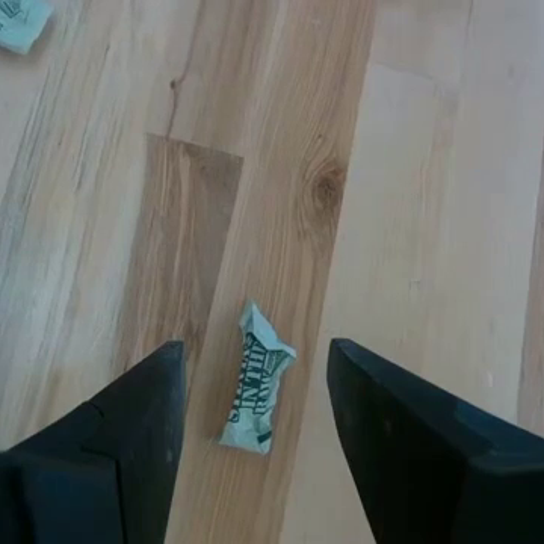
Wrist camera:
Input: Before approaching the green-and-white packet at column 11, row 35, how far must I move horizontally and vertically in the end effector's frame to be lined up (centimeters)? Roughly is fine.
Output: In gripper coordinates, pointing the fingers straight at the green-and-white packet at column 11, row 35 calls for a shift of 9 cm left and 8 cm up.
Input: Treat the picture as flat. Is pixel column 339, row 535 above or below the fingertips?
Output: Pixel column 339, row 535 appears below the fingertips in the picture.
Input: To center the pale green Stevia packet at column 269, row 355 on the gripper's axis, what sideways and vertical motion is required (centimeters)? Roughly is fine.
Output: It's 1 cm right and 3 cm down in the gripper's frame.
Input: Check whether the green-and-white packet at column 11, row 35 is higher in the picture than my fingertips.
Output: Yes.
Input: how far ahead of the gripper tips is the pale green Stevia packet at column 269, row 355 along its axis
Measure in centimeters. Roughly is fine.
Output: Roughly 6 cm.
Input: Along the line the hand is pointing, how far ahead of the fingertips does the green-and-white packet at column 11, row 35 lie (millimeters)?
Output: The green-and-white packet at column 11, row 35 is 114 mm ahead.
